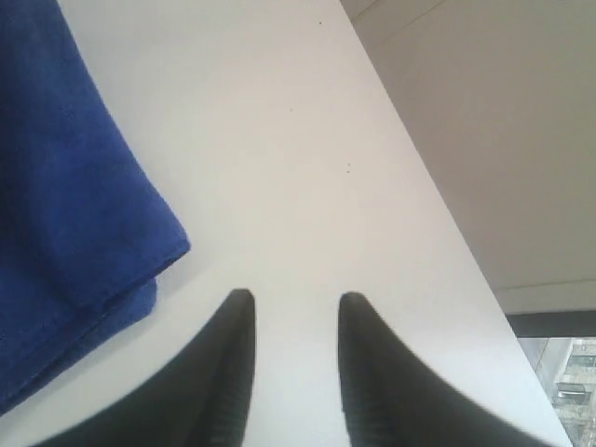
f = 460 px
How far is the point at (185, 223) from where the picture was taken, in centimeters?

25

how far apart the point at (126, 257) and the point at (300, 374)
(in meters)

0.12

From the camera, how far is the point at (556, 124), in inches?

26

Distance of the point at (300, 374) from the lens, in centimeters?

27

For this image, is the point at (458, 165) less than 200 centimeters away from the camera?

Yes

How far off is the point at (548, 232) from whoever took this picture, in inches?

30

